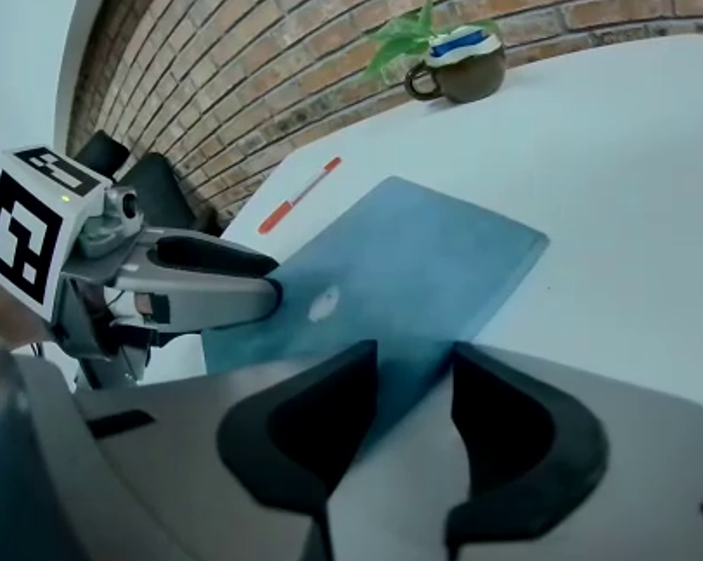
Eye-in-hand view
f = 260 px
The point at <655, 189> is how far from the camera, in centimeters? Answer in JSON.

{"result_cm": 7.7}

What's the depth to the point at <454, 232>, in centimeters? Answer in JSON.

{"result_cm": 13.3}

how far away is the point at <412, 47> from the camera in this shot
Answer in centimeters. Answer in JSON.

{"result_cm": 20.2}

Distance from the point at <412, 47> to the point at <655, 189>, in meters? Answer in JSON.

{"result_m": 0.264}

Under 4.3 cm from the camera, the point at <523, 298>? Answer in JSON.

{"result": false}

